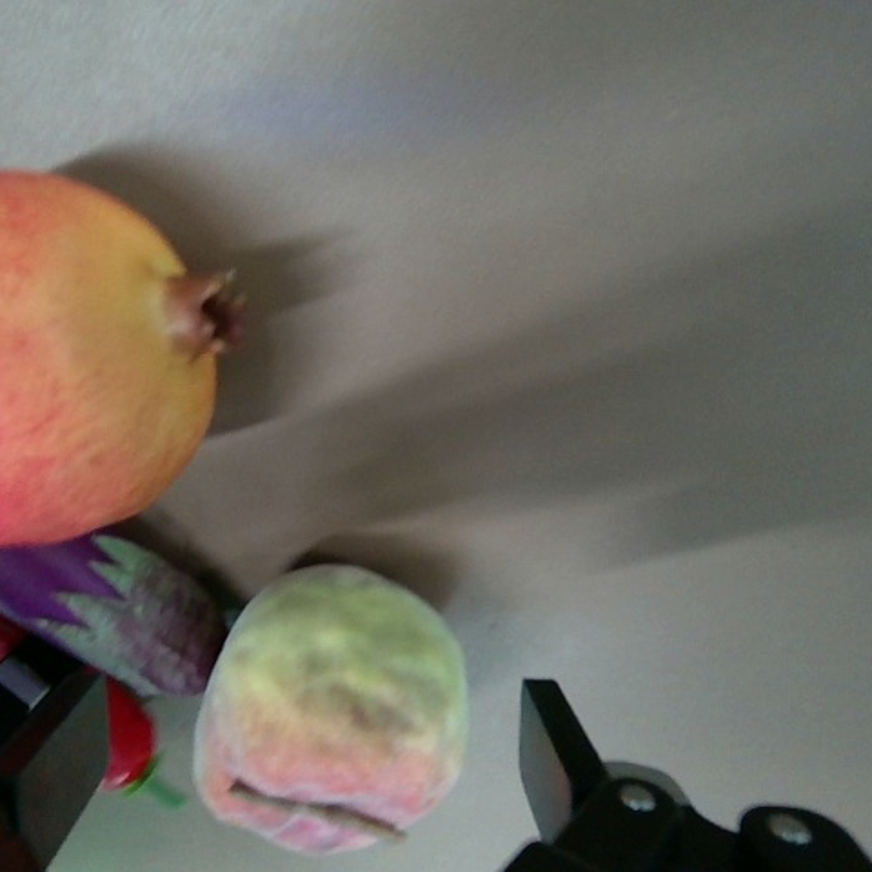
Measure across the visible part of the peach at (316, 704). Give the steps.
Actual size ≈ 6.9 cm
Opposite edges: (216, 665), (460, 762)
Size in the image = √((460 - 216)² + (762 - 665)²) = 263 px
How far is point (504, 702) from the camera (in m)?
0.247
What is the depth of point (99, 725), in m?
0.146
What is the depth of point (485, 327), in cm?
17.3
